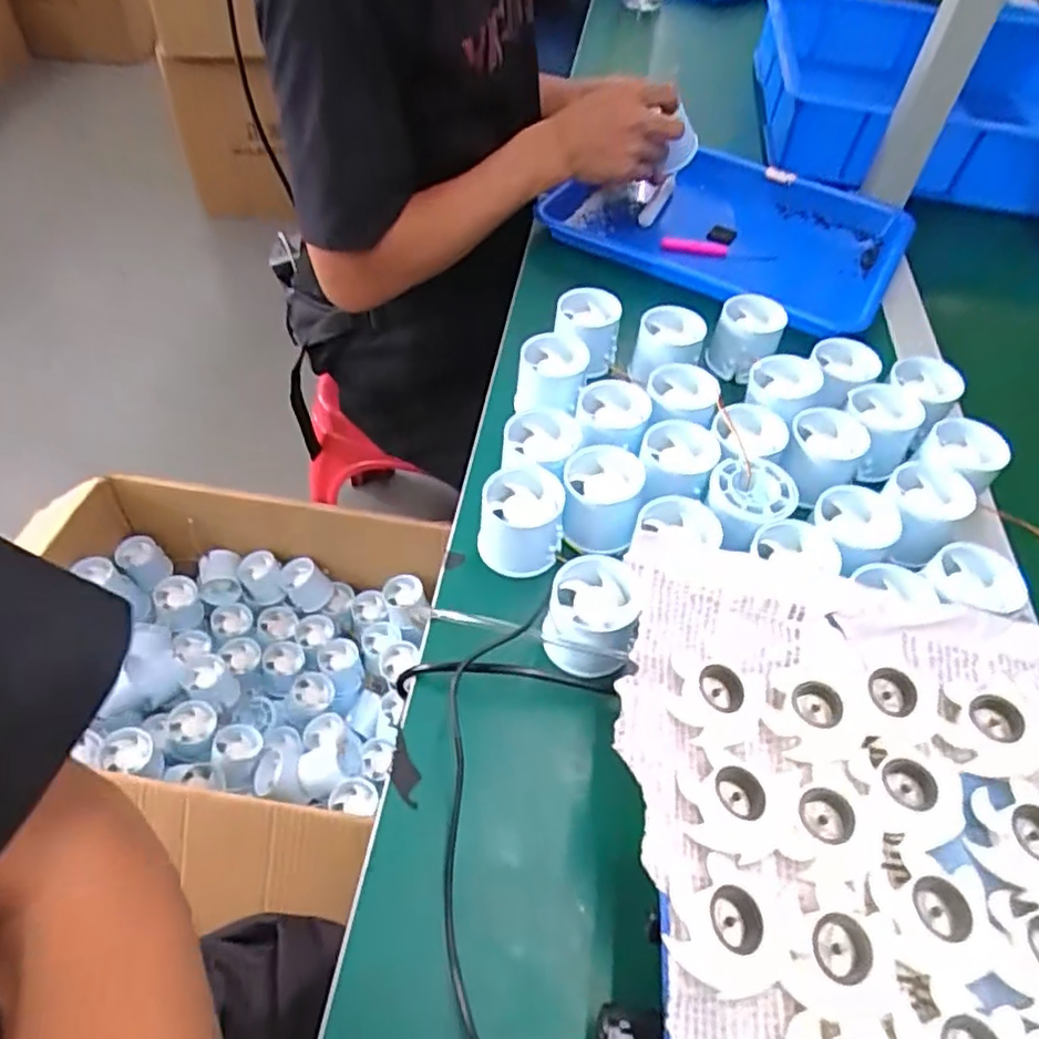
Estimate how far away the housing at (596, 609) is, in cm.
42.5
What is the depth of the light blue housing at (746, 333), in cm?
60.3
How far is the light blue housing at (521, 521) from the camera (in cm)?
47.2
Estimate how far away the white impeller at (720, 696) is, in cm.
32.4
